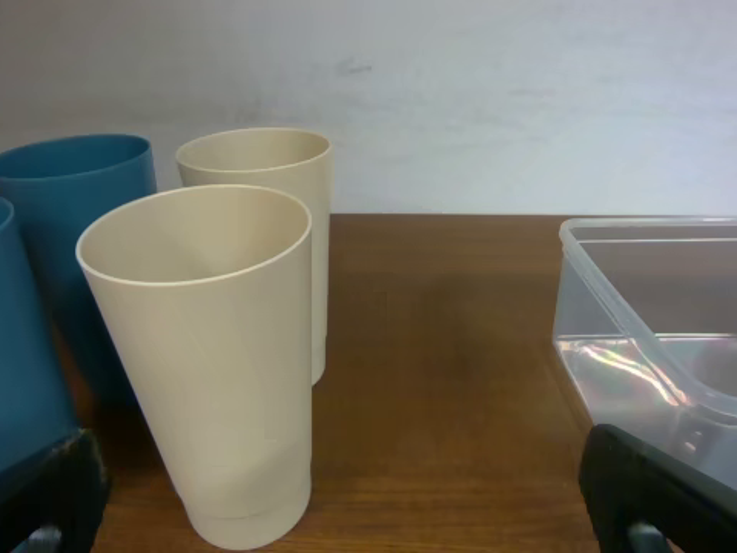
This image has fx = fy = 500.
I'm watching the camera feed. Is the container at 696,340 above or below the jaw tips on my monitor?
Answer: Above
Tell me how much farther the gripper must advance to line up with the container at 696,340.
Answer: 263 millimeters
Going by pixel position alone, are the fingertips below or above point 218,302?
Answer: Below
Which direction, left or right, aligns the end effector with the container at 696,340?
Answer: Right
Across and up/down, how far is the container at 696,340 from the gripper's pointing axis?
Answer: 278 millimeters to the right; 146 millimeters down
